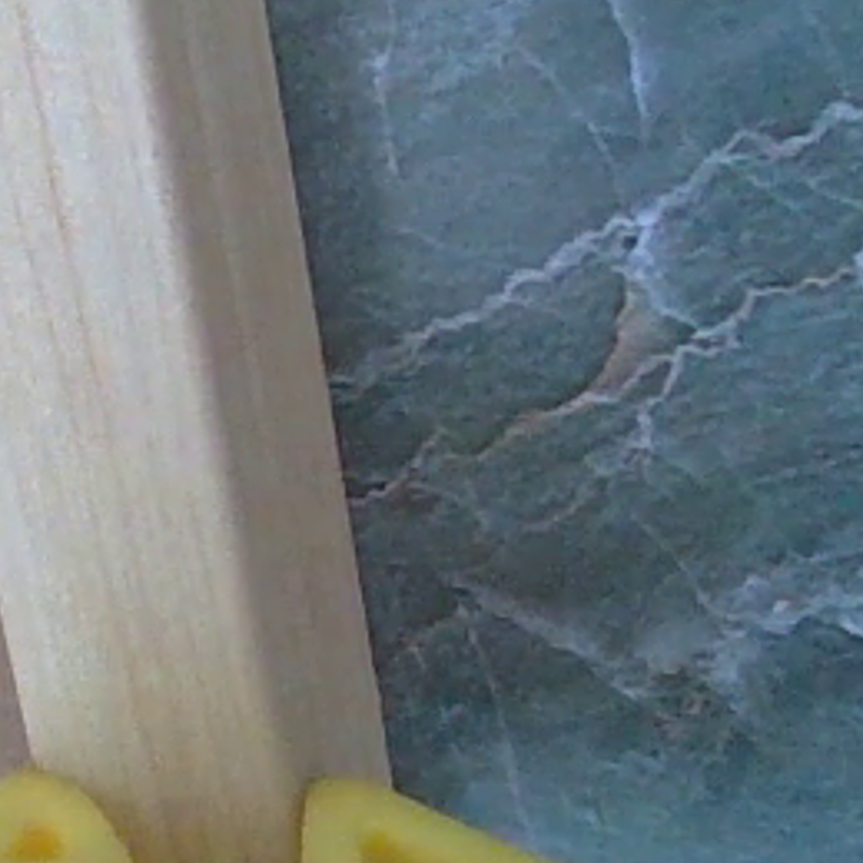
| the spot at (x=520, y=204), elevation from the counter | 0.0 inches |
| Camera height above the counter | 3.8 inches |
